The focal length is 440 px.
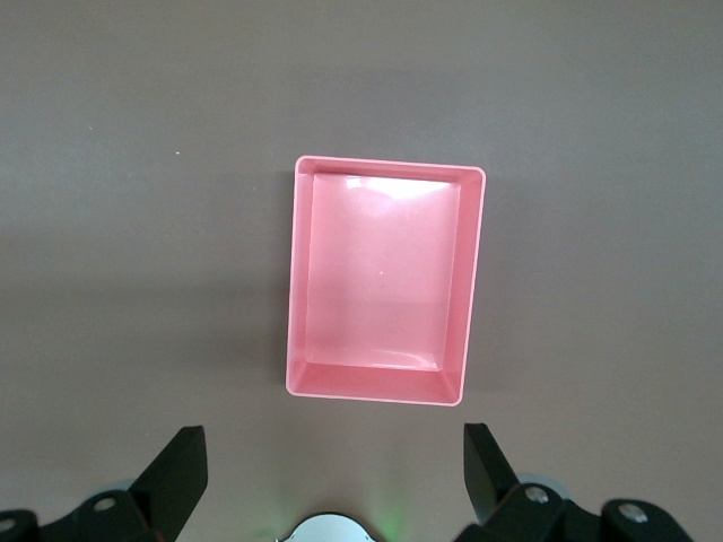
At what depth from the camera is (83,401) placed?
0.721 metres

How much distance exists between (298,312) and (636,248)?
1.688ft

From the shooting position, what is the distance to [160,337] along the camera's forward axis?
0.698 metres

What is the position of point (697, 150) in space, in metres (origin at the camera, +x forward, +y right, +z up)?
(0.628, 0.484, 0.177)

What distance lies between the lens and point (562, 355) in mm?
685

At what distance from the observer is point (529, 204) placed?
64.8 cm

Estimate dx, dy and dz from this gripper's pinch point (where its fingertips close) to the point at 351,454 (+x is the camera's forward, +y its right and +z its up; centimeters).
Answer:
(55.9, -1.0, -24.2)

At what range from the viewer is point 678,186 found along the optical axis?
63.7cm

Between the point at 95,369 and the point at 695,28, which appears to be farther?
the point at 95,369

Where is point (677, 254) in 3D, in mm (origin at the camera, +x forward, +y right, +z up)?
(654, 473, 27)

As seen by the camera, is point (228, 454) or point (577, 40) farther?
point (228, 454)

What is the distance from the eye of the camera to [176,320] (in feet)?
2.271

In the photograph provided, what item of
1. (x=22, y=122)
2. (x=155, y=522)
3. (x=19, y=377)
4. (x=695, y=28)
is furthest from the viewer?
(x=19, y=377)

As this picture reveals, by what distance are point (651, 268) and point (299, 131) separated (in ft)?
1.860

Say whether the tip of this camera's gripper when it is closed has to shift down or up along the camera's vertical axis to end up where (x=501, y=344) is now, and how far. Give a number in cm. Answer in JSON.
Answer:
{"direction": "down", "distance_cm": 5.4}

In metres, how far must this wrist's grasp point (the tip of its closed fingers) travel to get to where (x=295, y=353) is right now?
0.475

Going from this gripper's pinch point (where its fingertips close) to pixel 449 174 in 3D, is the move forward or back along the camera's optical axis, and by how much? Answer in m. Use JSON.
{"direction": "forward", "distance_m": 0.429}

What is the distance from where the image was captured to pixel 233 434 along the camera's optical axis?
723mm

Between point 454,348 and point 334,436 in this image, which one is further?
point 334,436

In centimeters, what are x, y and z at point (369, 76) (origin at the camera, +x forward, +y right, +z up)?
(62.3, 0.8, 28.2)

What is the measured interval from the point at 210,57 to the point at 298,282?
350mm

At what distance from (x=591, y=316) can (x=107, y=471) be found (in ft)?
2.755

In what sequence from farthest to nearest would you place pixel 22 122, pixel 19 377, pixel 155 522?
1. pixel 19 377
2. pixel 22 122
3. pixel 155 522

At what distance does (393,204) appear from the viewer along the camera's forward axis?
25.76 inches

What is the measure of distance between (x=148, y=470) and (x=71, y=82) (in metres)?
0.717

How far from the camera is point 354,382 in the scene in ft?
2.117

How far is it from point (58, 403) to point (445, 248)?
2.250ft
